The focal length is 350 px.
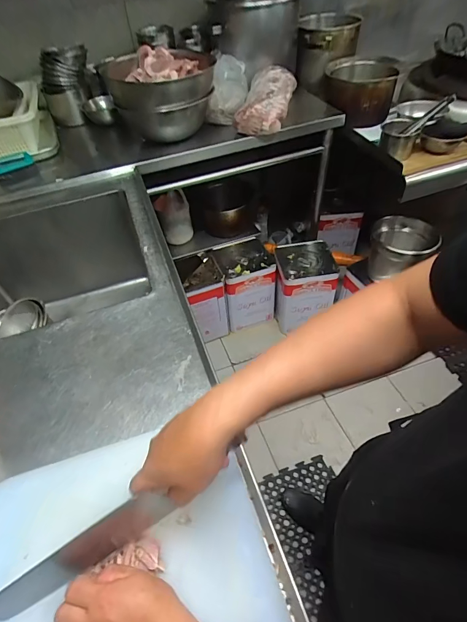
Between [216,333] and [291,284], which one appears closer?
[291,284]

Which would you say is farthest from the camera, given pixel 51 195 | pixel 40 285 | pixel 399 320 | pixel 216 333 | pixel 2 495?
pixel 216 333

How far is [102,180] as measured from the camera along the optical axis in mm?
1086

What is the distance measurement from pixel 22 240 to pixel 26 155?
29.3 centimetres

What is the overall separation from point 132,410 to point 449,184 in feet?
4.098

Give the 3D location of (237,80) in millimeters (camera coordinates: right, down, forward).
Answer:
(11, -826, 1317)

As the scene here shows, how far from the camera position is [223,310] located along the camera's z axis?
1591mm

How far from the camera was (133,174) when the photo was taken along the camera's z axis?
115.3 cm

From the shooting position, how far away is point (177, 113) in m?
1.173

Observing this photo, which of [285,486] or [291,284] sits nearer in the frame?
[285,486]

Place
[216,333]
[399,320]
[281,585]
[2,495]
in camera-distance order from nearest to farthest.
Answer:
[399,320] < [281,585] < [2,495] < [216,333]

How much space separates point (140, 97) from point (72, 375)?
3.022 feet

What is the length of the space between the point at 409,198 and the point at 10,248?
4.328ft

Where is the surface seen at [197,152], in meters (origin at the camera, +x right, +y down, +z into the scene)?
(-0.125, -0.535, 1.229)

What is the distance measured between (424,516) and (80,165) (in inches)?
70.43

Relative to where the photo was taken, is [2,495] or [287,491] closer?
[2,495]

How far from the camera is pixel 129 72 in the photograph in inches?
53.67

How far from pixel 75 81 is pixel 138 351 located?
1304mm

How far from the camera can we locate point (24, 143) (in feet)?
4.179

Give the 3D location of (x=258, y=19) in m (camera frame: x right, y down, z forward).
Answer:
(0.089, -1.050, 1.334)

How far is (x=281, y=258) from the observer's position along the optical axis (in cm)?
153.5

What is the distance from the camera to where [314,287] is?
151.2cm

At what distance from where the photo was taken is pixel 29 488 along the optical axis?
44.7 centimetres
